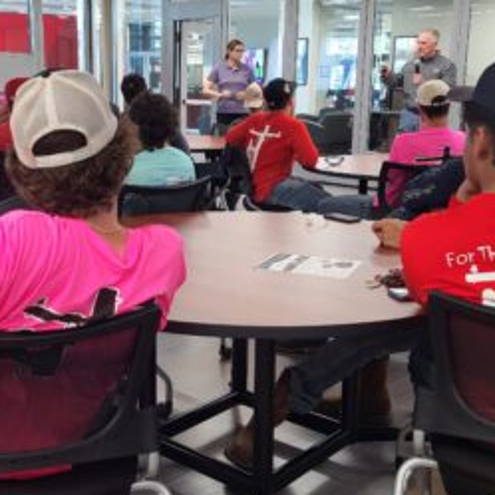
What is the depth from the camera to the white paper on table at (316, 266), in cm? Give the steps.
Edges: (263, 261), (356, 270)
Actual span parallel to the image plane ≈ 25.6 cm
Span in the image = sqrt((356 - 263)^2 + (270 - 261)^2) = 93 px
Focal length ≈ 720 px
Distance from the camera = focal length * actual span / span in the image = 720 * 25.6 / 93 = 198.2 cm
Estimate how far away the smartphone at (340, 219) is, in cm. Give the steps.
Edges: (324, 216), (360, 220)
Actual span parallel to the image plane ≈ 13.4 cm
Span in the image = sqrt((360 - 324)^2 + (220 - 216)^2) = 36 px
Distance from the camera = focal length * actual span / span in the image = 720 * 13.4 / 36 = 268.0 cm
